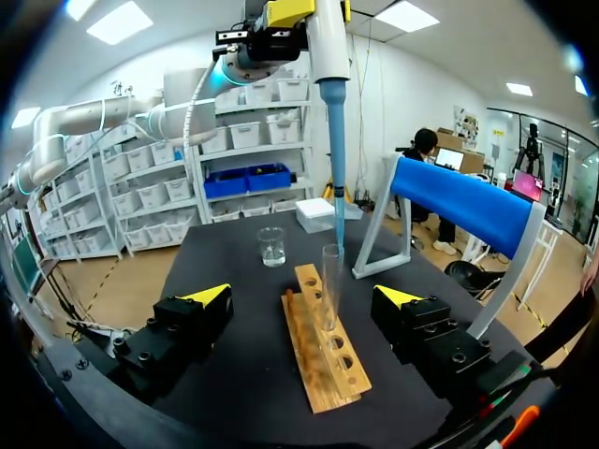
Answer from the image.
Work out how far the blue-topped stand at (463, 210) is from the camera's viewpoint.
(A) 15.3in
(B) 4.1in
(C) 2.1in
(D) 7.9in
(D)
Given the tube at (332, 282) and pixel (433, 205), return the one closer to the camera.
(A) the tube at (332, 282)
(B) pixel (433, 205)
(A)
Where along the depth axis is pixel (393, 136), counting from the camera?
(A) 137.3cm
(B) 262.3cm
(B)
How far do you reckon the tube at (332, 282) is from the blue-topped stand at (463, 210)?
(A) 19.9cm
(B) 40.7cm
(A)
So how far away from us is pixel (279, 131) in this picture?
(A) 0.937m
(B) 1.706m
(B)
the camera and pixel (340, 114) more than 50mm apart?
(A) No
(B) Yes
(B)
